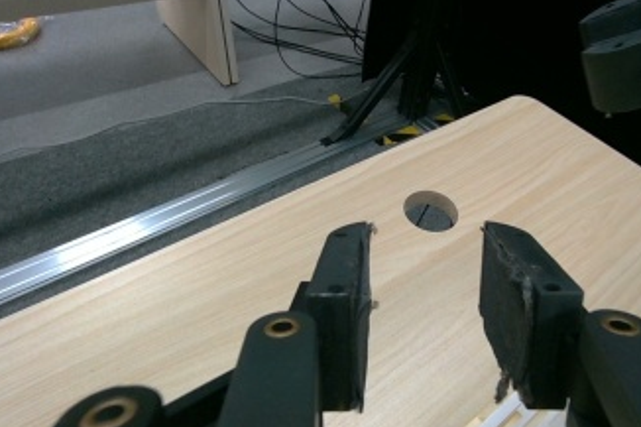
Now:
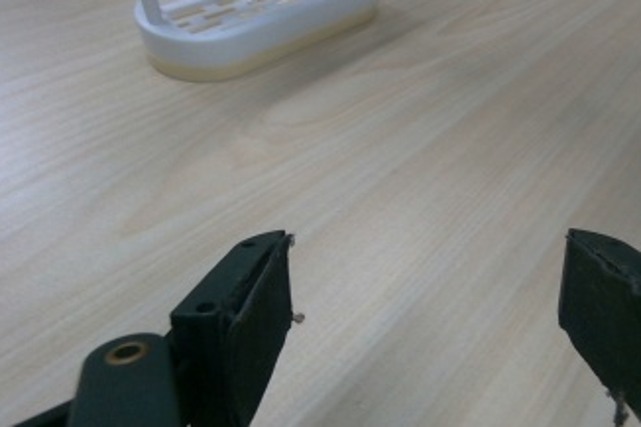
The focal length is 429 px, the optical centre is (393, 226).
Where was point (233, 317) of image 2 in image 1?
on the gripper
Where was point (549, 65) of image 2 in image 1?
out of view
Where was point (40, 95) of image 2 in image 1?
out of view
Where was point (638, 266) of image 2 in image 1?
on the gripper
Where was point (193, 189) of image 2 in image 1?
out of view
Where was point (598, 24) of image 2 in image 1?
out of view
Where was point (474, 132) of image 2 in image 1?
out of view
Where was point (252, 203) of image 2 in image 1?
out of view
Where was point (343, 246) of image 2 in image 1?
out of view
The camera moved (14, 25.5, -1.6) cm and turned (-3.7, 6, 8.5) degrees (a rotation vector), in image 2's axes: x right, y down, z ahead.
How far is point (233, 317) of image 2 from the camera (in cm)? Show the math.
Same point in image 1: it moves with the camera, so can't triangulate
Depth by eye ≈ 6.8 cm
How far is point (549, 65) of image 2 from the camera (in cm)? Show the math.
Same point in image 1: out of view, so can't triangulate
Depth by eye ≈ 29.6 cm
